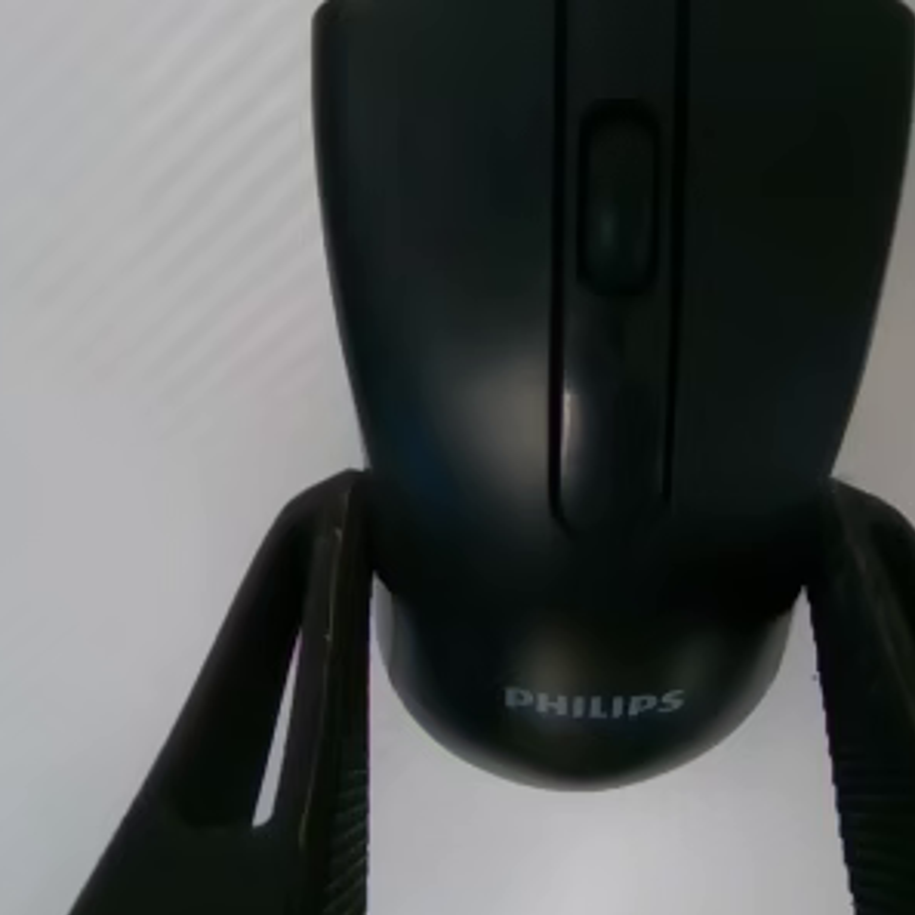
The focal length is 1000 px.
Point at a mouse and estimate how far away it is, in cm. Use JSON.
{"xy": [614, 164], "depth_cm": 8.8}
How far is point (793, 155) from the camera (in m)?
0.09
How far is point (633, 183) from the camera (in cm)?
8.9
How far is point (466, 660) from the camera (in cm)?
11.3
